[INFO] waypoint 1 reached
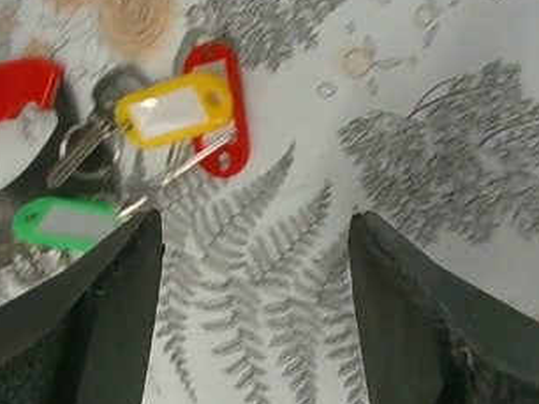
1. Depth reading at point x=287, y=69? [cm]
Its depth is about 23.3 cm.
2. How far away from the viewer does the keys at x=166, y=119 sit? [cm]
Roughly 24.7 cm.
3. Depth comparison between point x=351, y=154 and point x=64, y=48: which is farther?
Point x=64, y=48 is more distant.
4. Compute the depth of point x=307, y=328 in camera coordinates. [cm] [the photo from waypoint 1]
Roughly 23.5 cm from the viewpoint.
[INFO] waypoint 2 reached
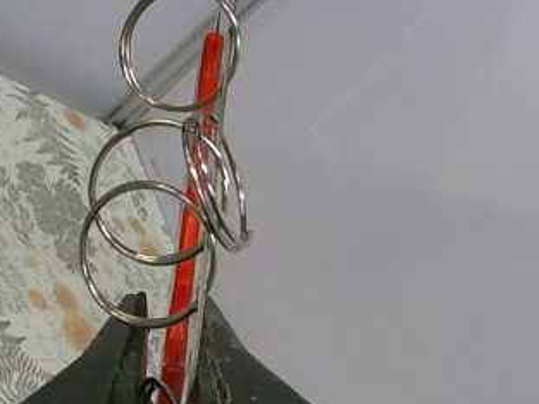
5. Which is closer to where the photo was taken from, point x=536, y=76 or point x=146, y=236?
The closer one is point x=536, y=76.
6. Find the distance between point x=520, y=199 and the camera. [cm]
It's 71.9 cm away.
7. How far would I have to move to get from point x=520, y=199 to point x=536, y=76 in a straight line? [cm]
They're about 13.0 cm apart.
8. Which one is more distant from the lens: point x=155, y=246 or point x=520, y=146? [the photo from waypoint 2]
Point x=155, y=246 is further away.
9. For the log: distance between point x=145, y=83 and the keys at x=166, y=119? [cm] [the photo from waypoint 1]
roughly 2.6 cm
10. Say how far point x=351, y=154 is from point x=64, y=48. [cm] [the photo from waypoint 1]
Just about 13.7 cm.
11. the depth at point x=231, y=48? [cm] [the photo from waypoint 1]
I'd estimate 24.3 cm.
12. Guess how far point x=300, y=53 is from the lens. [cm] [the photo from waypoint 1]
About 23.0 cm.
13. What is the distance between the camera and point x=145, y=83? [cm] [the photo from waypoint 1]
It's 26.4 cm away.
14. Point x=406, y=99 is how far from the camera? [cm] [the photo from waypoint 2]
Close to 81.1 cm.
